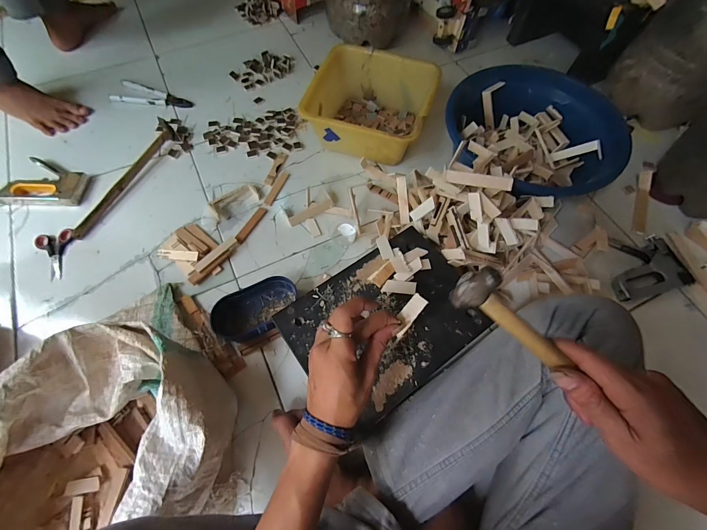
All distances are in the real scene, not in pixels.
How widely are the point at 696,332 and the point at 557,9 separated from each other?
0.81 m

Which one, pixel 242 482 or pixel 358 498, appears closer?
pixel 358 498

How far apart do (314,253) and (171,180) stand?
38.5 centimetres

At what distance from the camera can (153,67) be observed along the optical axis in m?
0.90

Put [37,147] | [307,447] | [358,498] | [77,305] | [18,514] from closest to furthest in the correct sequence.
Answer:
[307,447] → [358,498] → [18,514] → [77,305] → [37,147]

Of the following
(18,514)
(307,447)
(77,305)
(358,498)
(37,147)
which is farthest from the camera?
(37,147)

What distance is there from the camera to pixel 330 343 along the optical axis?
0.32 m

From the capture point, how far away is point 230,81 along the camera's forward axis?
877 mm

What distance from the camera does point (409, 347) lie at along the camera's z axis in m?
0.47

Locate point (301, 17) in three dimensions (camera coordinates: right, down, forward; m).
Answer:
(-0.162, -0.771, 1.012)

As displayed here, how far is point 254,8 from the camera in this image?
98.4cm

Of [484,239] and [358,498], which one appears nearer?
[358,498]

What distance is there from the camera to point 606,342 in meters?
0.38

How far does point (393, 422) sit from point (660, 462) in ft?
0.95

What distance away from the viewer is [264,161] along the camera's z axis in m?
0.78

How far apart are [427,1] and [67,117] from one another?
1019mm

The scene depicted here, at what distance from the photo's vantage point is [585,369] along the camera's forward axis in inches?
10.42

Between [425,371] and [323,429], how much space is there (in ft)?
0.62

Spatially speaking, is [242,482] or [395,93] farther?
[395,93]

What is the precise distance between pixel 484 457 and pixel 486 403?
65mm

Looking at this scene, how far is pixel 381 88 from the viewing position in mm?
823

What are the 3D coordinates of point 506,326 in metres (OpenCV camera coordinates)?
(0.131, 0.053, 0.279)

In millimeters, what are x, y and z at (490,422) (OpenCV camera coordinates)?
(168, 194, 400)
